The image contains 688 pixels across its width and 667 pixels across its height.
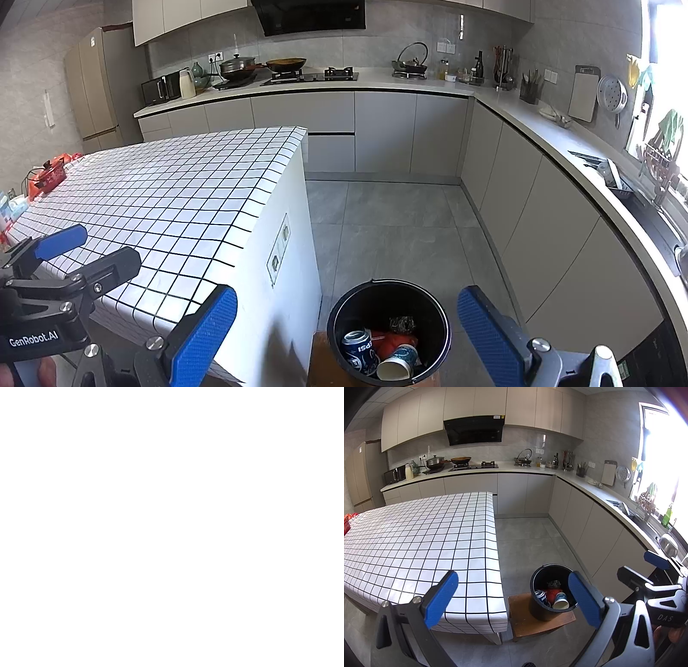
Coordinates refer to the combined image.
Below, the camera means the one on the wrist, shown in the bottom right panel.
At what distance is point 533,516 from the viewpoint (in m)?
2.177

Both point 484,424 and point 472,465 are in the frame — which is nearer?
point 484,424

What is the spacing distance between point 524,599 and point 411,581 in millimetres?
601

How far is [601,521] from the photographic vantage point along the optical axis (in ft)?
3.320

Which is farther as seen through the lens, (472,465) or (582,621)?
(472,465)

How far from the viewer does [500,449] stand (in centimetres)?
187.6

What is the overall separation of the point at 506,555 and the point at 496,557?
1.164 m

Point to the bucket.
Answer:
[537, 607]

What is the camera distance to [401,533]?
40.0cm

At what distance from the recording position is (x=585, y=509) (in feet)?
4.062

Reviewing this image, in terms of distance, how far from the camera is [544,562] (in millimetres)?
1458

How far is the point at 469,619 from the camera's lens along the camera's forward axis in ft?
0.698

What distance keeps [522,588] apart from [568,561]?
67.6cm

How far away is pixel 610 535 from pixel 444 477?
2044 millimetres

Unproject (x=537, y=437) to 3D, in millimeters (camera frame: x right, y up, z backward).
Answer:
(454, 1672, -1794)

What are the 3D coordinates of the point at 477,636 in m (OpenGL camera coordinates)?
(-0.270, -0.812, -0.788)

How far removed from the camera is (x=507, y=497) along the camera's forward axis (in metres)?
1.896

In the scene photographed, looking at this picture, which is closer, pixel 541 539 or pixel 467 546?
pixel 467 546
